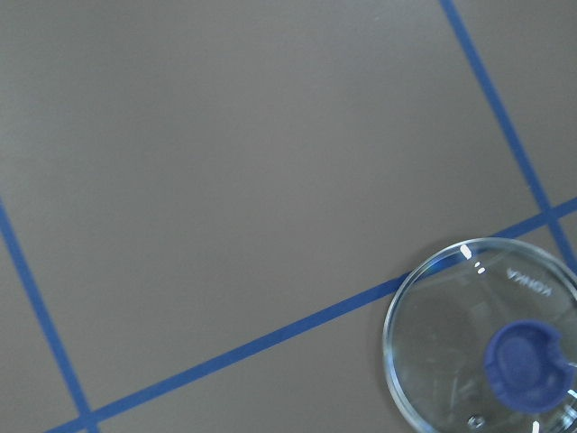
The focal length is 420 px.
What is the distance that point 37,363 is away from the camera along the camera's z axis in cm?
32.9

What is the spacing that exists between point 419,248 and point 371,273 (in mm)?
44

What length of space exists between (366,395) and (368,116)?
0.23 meters

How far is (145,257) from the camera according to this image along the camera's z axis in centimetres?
33.4

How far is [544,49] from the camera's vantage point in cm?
35.0

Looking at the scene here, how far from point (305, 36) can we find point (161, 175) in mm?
164

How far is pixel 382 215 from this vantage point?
1.116 ft

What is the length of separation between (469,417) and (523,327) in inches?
3.23

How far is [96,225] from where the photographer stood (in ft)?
1.10

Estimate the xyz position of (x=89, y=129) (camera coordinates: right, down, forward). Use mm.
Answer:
(-161, -72, 338)

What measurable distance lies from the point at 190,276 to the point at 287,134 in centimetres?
13.8

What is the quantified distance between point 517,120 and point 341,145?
0.488 ft

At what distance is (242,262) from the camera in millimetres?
335

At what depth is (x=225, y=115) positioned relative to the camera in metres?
0.34

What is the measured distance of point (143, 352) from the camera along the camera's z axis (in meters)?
0.33

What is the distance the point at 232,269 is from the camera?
33.5 centimetres

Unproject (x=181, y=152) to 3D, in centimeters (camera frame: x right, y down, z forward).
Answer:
(-8.6, -5.3, 33.9)

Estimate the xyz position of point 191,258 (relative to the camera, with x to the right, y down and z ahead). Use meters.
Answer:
(-0.078, 0.032, 0.335)
